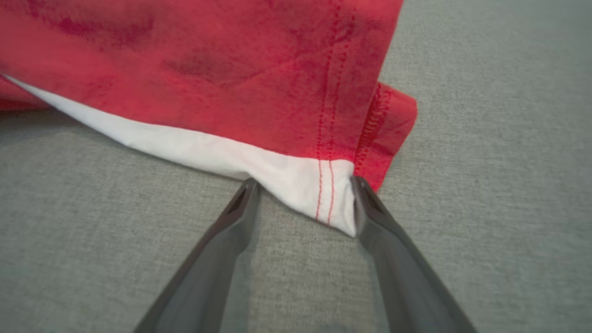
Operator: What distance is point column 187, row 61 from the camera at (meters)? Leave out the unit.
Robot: 0.099
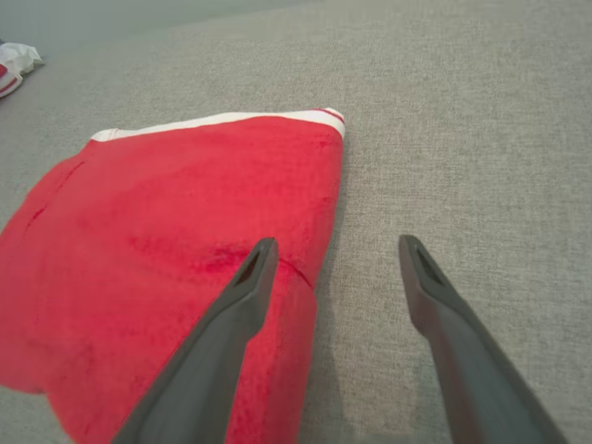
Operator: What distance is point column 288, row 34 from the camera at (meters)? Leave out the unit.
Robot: 0.250
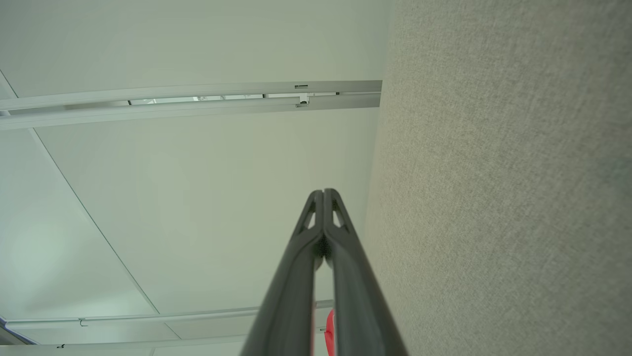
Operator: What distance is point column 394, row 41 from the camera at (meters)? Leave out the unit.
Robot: 0.329
